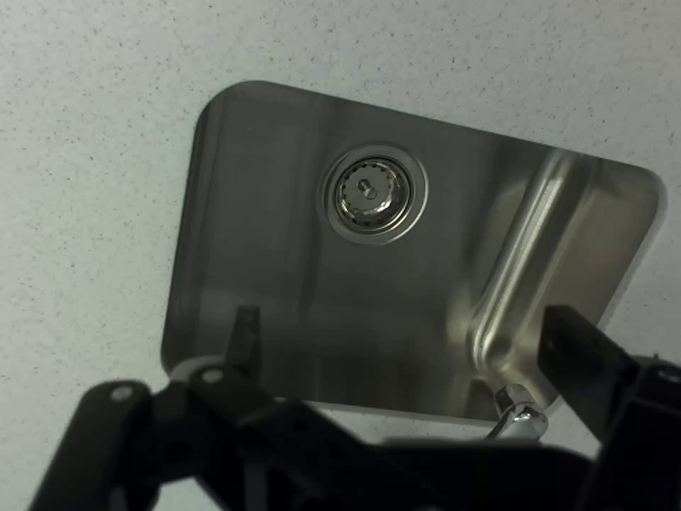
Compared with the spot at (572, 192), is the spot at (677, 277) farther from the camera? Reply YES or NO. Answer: NO
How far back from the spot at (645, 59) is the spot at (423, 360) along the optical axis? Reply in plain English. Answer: With the spot at (645, 59) set to zero depth, the spot at (423, 360) sits at 249 mm.
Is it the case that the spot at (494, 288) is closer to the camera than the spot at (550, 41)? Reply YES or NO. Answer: NO
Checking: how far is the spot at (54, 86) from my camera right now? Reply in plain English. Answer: The spot at (54, 86) has a depth from the camera of 321 mm.
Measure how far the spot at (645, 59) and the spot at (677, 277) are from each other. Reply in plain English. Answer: Measured point to point, the spot at (645, 59) and the spot at (677, 277) are 194 mm apart.
